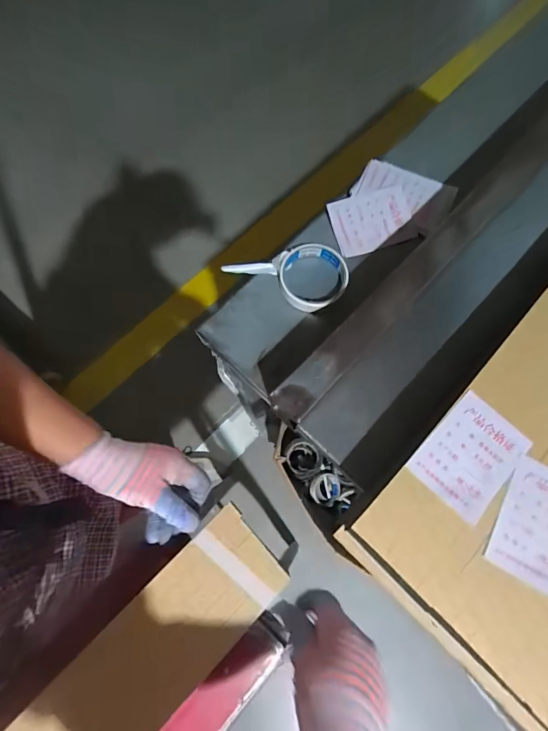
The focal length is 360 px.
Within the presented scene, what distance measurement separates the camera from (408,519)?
336 millimetres

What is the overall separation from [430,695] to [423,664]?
0.075m

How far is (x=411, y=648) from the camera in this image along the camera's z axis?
1184 millimetres

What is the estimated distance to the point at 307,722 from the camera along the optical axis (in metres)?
0.262

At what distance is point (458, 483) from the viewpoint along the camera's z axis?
0.342m

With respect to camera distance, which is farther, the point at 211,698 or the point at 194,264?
the point at 194,264

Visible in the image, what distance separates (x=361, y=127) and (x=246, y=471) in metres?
1.450

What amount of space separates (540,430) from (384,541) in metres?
0.418

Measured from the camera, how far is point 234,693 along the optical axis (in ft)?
1.200

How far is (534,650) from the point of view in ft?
1.005

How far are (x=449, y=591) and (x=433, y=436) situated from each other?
0.134m

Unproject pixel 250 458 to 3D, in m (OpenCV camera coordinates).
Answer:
(-0.079, 0.315, 1.238)

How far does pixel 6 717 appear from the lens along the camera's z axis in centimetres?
30.9

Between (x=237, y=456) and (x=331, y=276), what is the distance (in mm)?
833

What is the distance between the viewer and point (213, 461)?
49.20 inches

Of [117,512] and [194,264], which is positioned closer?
[117,512]

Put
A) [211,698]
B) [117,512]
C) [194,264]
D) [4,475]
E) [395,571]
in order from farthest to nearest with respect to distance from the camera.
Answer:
[194,264] > [117,512] > [4,475] > [211,698] > [395,571]

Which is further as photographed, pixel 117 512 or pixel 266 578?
pixel 117 512

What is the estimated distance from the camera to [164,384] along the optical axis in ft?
4.245

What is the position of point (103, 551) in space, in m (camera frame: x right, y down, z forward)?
(-0.304, 0.333, 0.652)

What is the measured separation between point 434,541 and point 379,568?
57 mm

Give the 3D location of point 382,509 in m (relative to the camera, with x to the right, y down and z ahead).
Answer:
(0.100, 0.134, 0.337)

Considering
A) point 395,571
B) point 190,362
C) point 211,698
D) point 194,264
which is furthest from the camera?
point 194,264
